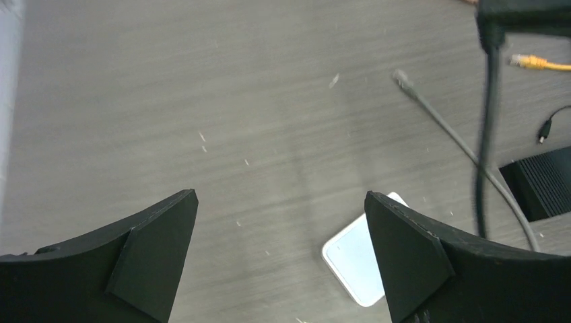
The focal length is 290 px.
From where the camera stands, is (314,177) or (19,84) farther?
(19,84)

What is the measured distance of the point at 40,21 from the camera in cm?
43.5

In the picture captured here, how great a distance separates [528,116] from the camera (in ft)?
1.18

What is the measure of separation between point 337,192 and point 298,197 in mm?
45

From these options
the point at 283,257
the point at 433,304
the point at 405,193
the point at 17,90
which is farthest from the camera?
the point at 17,90

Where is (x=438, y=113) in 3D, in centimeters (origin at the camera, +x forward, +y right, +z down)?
(36.5, 19.2, -6.1)

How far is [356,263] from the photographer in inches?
11.22

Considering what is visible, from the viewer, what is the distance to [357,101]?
1.226 feet

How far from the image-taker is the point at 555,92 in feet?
1.22

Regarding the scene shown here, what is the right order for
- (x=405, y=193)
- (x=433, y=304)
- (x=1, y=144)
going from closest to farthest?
(x=433, y=304), (x=405, y=193), (x=1, y=144)

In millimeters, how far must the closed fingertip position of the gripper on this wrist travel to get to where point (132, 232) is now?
74

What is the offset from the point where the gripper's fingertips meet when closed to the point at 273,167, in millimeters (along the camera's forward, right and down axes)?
(196, -11, -12)

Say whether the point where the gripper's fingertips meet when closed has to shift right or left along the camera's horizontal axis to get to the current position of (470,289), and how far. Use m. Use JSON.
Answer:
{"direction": "right", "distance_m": 0.046}

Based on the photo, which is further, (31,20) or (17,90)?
(31,20)

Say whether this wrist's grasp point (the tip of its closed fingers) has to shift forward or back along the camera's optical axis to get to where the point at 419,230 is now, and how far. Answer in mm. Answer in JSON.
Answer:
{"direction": "back", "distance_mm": 57}

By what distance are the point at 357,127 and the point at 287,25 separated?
0.614ft

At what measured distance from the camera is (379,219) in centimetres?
12.9

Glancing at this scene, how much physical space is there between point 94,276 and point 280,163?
0.28 metres

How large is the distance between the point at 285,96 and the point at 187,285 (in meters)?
0.25

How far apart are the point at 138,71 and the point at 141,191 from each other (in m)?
0.17

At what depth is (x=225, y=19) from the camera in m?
0.43

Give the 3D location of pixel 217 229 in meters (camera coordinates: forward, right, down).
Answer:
(0.322, -0.076, 0.075)

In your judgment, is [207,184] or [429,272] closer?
[429,272]

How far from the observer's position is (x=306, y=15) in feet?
1.40

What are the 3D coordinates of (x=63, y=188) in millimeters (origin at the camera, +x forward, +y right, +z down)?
(344, -265, 31)

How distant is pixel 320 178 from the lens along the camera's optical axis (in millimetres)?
339

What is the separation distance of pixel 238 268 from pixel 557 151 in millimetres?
373
